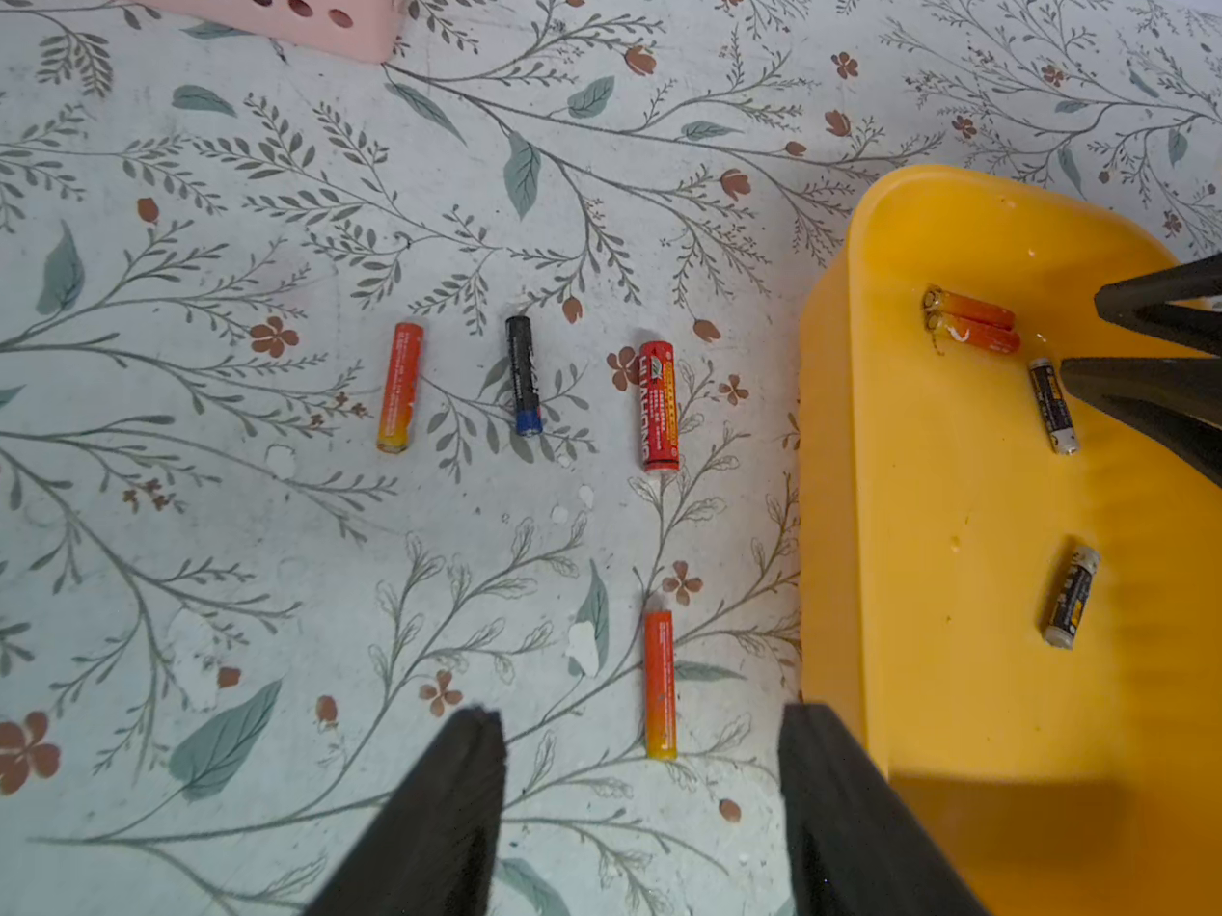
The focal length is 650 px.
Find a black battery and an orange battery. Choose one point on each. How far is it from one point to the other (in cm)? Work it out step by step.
Black battery: pixel (1079, 578), depth ≈ 26.3 cm
Orange battery: pixel (404, 361), depth ≈ 22.8 cm
Difference across the image ≈ 27.3 cm
Depth difference = 26.3 - 22.8 = 3.5 cm
Distance = √(difference across the image² + depth difference²) = √(27.3² + 3.5²) = 27.5 cm
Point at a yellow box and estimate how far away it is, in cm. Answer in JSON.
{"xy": [1124, 786], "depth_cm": 24.6}
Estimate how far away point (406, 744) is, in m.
0.20
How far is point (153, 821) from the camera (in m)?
0.18
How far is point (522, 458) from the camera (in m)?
0.24
